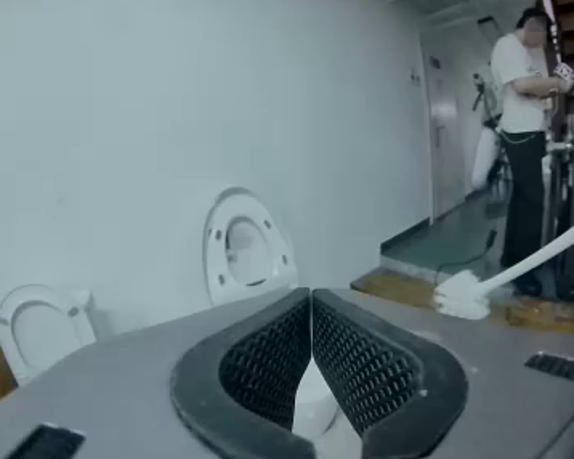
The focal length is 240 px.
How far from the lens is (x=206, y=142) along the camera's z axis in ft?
3.407

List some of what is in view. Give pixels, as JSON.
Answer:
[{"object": "brush", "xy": [465, 296]}]

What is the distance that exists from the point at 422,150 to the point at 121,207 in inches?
94.35

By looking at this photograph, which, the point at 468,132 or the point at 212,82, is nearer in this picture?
the point at 212,82

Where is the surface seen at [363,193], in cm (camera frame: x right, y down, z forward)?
(54.6, -24.7, 167.3)

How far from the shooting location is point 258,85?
3.604ft

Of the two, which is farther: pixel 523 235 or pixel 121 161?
pixel 523 235

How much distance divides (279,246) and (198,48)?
39.91 inches

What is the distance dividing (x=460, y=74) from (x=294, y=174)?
10.303 ft

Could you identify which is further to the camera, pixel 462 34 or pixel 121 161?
pixel 462 34

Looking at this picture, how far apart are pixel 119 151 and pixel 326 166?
3.640ft

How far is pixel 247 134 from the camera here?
1.135m

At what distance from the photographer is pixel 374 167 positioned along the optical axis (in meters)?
1.693

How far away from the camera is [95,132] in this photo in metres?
0.792

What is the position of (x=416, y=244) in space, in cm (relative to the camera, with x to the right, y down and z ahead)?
(110.1, 16.7, 196.2)

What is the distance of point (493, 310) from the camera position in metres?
1.126

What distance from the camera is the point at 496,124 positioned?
42.52 inches

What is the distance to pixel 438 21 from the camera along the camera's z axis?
1867mm
